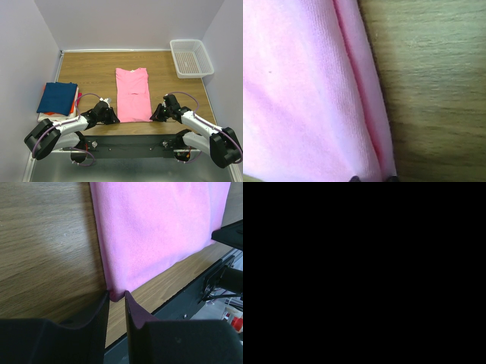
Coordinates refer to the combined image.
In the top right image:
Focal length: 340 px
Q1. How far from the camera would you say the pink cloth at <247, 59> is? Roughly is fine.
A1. That's 0.16 m.

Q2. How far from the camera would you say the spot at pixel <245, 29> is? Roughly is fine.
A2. That's 0.15 m.

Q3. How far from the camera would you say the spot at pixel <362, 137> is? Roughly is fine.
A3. That's 0.13 m.

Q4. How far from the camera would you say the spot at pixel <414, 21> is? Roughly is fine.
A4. That's 0.11 m.

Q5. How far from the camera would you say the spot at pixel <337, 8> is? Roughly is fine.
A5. That's 0.12 m.

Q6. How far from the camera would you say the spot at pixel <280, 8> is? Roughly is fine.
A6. That's 0.13 m.

